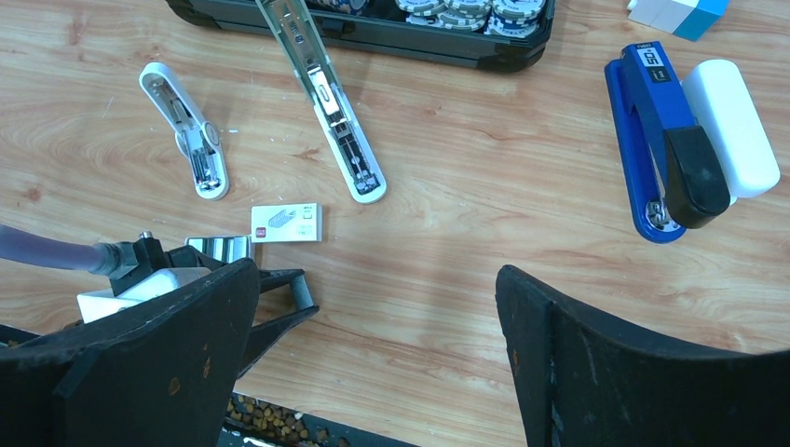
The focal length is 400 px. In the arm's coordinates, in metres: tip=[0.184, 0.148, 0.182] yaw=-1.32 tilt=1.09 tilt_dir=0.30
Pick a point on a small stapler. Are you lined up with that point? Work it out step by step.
Small stapler: at (695, 146)
Spot straight below the gripper: (405, 289)
Error right in the image ~ 0.195 m
Error up in the image ~ 0.088 m
Image right, in the arm's axes = (cos(yaw), sin(yaw)) = (cos(-1.32), sin(-1.32)) = (0.248, -0.969)
Image up, in the arm's axes = (-sin(yaw), cos(yaw)) = (0.969, 0.248)
Move = error right * image right + error up * image up = 0.195 * (0.248, -0.969) + 0.088 * (0.969, 0.248) = (0.134, -0.167) m
New position = tip + move = (0.184, 0.148) + (0.134, -0.167) = (0.318, -0.019) m
Distance to move = sqrt(0.134**2 + (-0.167)**2) = 0.214 m
Lined up (within 0.02 m)? 0.214 >= 0.02, so no
